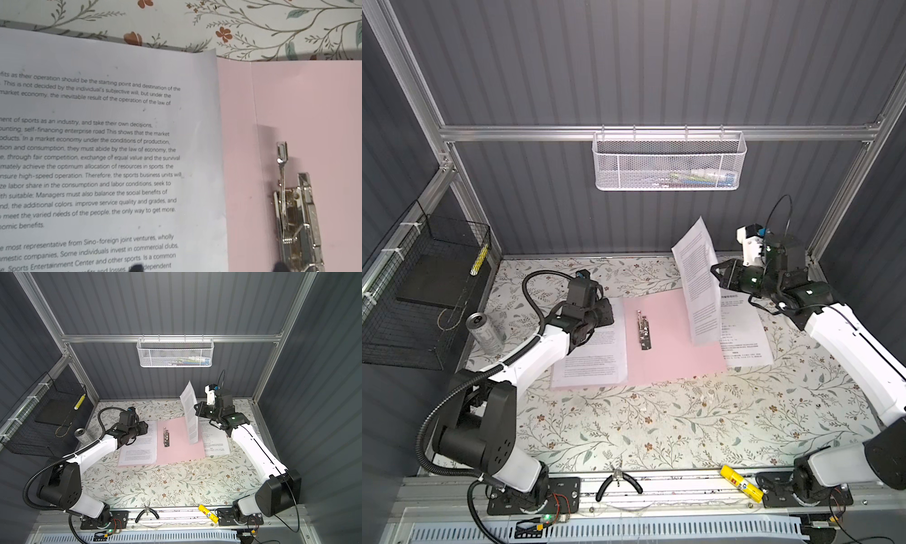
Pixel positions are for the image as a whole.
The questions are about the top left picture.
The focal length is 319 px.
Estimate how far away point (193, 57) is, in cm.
25.5
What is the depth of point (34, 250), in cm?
19.1
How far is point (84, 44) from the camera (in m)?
0.234
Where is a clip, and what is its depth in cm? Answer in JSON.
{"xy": [295, 224], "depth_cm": 23.9}
